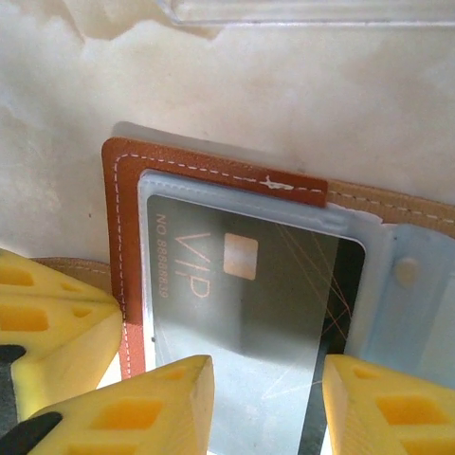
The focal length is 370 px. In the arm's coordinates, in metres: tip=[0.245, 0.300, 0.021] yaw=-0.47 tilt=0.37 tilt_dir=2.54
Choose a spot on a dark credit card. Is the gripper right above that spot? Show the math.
Dark credit card: at (248, 284)
Where the gripper would land: (276, 358)
Offset right in the picture ≈ -0.007 m
Offset up in the picture ≈ 0.021 m
Picture right, in the arm's axes = (cos(yaw), sin(yaw)) = (cos(-0.47), sin(-0.47)) = (0.892, -0.453)
Picture up, in the arm's axes = (-sin(yaw), cos(yaw)) = (0.453, 0.892)
Move = offset right × picture right + offset up × picture up = -0.007 × (0.892, -0.453) + 0.021 × (0.453, 0.892) = (0.003, 0.022) m
New position = tip + move = (0.245, 0.300) + (0.003, 0.022) = (0.248, 0.322) m
Distance to move = √(0.003² + 0.022²) = 0.022 m
Lined up (within 0.02 m)? 0.022 ≥ 0.02, so no
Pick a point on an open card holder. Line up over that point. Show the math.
Open card holder: at (120, 256)
Where the gripper would land: (276, 358)
Offset right in the picture ≈ -0.047 m
Offset up in the picture ≈ 0.021 m
Picture right, in the arm's axes = (cos(yaw), sin(yaw)) = (cos(-0.47), sin(-0.47)) = (0.892, -0.453)
Picture up, in the arm's axes = (-sin(yaw), cos(yaw)) = (0.453, 0.892)
Move = offset right × picture right + offset up × picture up = -0.047 × (0.892, -0.453) + 0.021 × (0.453, 0.892) = (-0.032, 0.040) m
New position = tip + move = (0.245, 0.300) + (-0.032, 0.040) = (0.213, 0.340) m
Distance to move = √((-0.032)² + 0.040²) = 0.051 m
Already lined up (within 0.02 m)? 0.051 ≥ 0.02, so no
